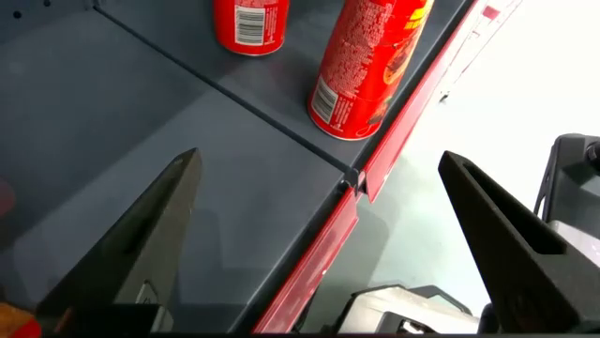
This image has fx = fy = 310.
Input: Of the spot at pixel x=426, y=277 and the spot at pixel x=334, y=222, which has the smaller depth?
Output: The spot at pixel x=334, y=222 sits closer.
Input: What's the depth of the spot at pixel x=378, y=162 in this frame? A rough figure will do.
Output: About 26 cm from the camera.
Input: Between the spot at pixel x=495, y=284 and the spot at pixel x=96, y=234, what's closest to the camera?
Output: The spot at pixel x=495, y=284, by the look of it.
